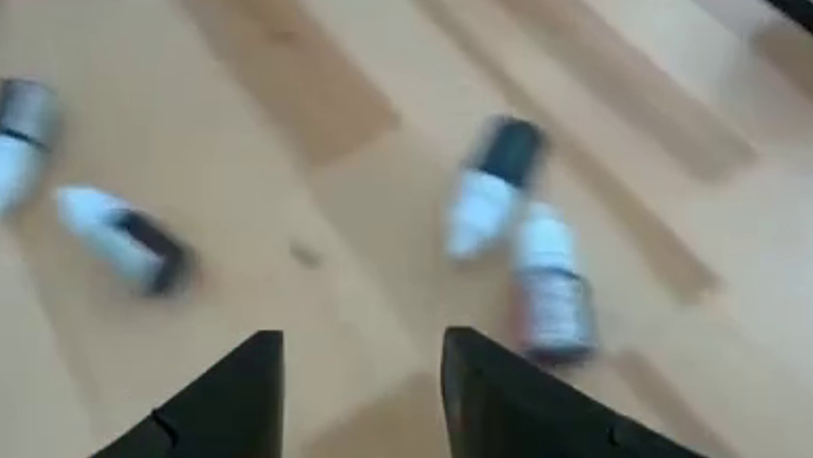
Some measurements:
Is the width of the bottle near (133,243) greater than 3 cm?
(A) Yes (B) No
(B) No
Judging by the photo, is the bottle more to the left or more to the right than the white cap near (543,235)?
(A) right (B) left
(B) left
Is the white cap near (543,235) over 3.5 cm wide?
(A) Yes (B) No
(B) No
